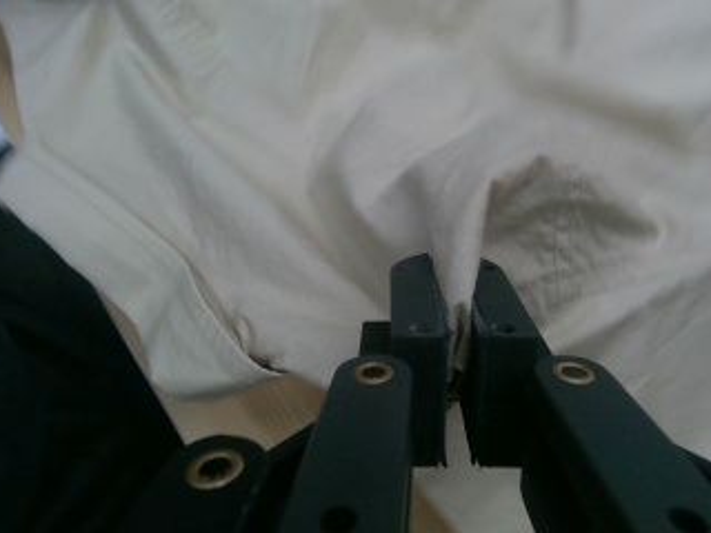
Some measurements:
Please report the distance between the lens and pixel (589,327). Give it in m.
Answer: Roughly 0.150 m from the viewpoint.
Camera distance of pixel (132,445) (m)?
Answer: Looks like 0.266 m.
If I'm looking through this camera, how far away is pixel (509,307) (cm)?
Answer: It's roughly 8.4 cm from the lens.
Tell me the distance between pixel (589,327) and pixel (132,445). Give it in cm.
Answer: Close to 23.7 cm.
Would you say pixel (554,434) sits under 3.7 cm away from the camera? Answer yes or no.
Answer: No.
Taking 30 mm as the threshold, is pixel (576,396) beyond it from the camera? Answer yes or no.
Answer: Yes.
